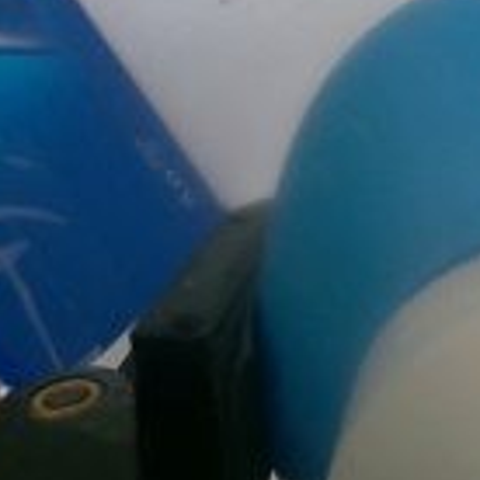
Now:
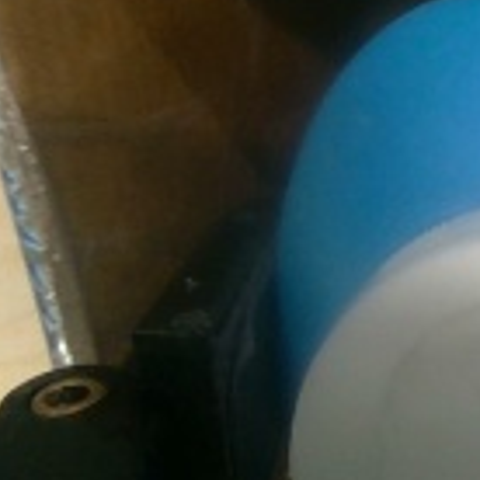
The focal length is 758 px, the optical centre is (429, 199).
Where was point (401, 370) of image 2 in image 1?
moved
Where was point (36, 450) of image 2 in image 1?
on the gripper
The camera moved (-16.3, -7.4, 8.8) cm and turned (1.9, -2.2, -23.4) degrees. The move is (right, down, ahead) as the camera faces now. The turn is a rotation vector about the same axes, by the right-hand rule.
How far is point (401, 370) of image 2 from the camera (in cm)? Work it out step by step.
Same point in image 1: it moved, so can't triangulate
Estimated depth ≈ 6.1 cm
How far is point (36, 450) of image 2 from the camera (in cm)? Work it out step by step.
Same point in image 1: it moves with the camera, so can't triangulate
Estimated depth ≈ 6.5 cm
